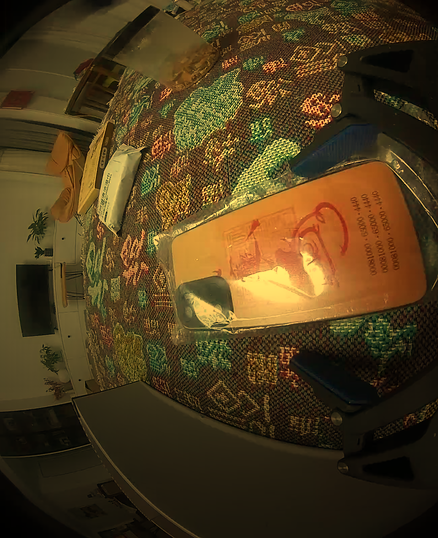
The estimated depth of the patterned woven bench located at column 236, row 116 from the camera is 14.3 centimeters.
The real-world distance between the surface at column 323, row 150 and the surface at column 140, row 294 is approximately 22.0 centimeters.
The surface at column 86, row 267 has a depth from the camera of 36.2 centimeters.
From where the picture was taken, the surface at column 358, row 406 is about 5.2 centimeters away.
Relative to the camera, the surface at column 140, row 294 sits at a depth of 21.9 centimeters.
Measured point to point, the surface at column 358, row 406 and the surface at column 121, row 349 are 30.9 centimeters apart.
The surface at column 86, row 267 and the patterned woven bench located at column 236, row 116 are 40.2 centimeters apart.
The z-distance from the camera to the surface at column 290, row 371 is 11.7 centimeters.
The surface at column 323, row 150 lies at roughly 7.8 centimeters from the camera.
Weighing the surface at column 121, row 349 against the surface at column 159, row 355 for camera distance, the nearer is the surface at column 159, row 355.
